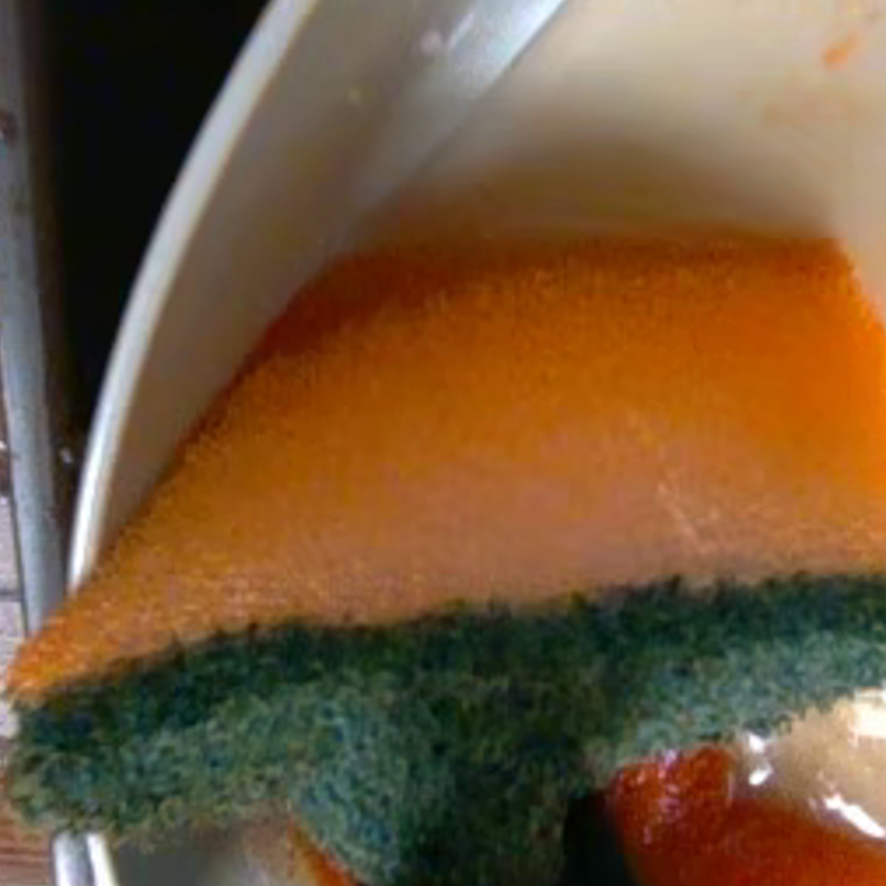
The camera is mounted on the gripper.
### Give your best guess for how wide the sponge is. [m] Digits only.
0.04

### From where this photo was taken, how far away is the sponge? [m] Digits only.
0.06

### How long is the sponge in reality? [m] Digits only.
0.06

